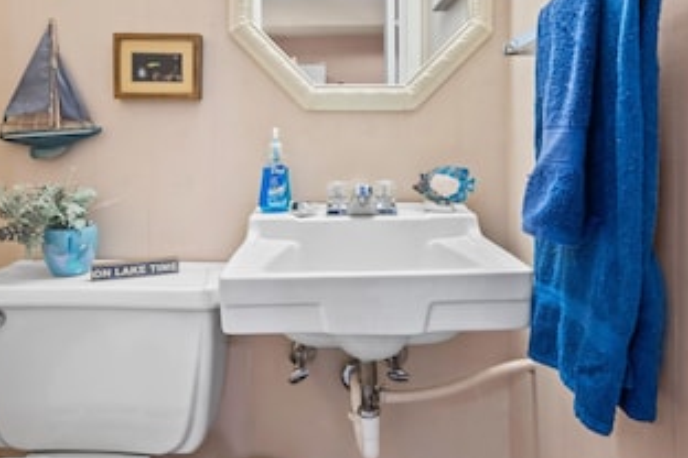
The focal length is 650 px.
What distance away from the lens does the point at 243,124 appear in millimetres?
1442

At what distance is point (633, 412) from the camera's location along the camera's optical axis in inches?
32.3

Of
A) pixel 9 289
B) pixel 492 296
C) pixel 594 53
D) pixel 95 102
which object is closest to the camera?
pixel 594 53

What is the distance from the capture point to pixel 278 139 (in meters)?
1.43

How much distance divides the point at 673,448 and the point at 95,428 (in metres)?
0.97

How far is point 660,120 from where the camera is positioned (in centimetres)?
79

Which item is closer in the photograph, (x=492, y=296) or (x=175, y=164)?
(x=492, y=296)

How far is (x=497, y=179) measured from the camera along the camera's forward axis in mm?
1470

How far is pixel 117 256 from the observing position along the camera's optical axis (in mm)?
1469

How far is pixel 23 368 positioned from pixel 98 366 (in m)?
0.14

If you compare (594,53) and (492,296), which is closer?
(594,53)

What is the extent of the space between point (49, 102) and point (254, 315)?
0.76m

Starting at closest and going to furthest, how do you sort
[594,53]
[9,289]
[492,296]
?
1. [594,53]
2. [492,296]
3. [9,289]

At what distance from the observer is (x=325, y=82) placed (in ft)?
4.69

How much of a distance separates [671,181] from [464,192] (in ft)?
2.12

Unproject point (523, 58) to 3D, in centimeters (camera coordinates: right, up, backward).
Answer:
(38, 37, -134)

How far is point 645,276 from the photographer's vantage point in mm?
771

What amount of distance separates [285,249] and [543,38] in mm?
630

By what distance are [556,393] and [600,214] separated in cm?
55

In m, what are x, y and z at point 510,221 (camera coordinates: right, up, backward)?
(0.37, 0.02, -1.46)

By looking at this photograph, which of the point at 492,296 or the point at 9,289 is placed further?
the point at 9,289

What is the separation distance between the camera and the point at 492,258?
1173 millimetres

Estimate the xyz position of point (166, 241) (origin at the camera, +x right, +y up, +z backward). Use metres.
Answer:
(-0.40, -0.02, -1.47)
